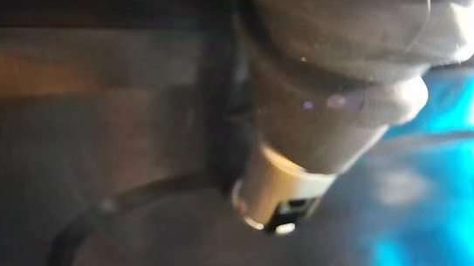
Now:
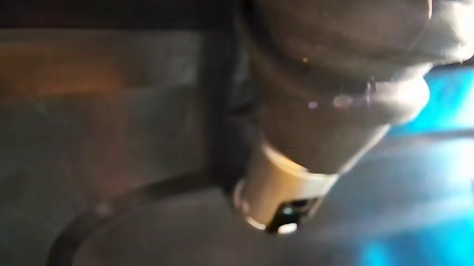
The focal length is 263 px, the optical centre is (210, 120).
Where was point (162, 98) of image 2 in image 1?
moved
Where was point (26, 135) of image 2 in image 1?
moved
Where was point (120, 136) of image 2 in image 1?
moved
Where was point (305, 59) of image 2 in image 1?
on the gripper
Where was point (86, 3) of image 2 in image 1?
on the gripper
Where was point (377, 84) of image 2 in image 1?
moved
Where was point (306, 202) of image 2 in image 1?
on the gripper
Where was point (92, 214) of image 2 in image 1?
moved
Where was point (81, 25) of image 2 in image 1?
on the gripper
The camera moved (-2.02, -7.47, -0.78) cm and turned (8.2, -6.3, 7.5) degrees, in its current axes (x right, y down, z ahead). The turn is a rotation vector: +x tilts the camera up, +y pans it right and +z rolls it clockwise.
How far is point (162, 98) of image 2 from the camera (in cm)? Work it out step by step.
Same point in image 1: it moved, so can't triangulate
Depth ≈ 8.6 cm
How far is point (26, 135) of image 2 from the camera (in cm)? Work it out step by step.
Same point in image 1: it moved, so can't triangulate
Depth ≈ 8.0 cm
